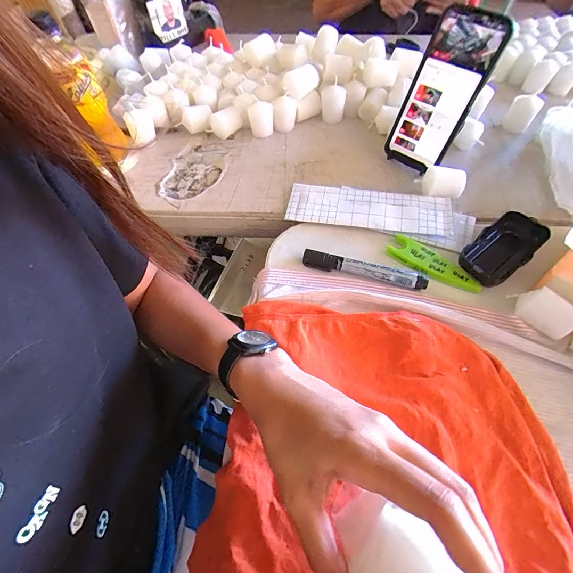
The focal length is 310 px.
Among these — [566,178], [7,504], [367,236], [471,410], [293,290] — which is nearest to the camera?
[7,504]

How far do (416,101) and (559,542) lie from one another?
0.456 meters

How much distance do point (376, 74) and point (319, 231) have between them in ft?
1.107

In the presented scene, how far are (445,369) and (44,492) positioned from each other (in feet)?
1.014

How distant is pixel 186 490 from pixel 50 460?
22.2 cm

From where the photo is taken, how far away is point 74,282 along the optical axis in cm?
21.2

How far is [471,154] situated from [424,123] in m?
0.137

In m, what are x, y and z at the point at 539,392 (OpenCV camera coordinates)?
(0.229, 0.096, 0.285)

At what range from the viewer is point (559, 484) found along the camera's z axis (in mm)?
240

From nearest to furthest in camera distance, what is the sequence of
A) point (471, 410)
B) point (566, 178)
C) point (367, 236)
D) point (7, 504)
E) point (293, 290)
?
point (7, 504), point (471, 410), point (293, 290), point (367, 236), point (566, 178)

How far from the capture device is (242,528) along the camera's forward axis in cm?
23.0

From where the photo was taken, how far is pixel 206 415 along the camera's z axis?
425 mm

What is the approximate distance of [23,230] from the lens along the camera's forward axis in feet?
0.594

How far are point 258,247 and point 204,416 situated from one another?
2.101 ft

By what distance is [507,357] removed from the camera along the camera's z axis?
301 mm

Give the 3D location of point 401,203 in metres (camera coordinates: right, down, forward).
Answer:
(0.145, -0.105, 0.398)

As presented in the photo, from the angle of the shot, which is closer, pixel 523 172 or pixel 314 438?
pixel 314 438

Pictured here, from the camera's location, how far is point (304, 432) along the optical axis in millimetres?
179

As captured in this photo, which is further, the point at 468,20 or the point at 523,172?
the point at 523,172

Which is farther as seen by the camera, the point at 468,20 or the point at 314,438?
the point at 468,20

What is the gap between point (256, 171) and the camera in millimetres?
449

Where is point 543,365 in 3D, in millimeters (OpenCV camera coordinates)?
(244, 75, 298)

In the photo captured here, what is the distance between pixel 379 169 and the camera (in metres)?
0.445
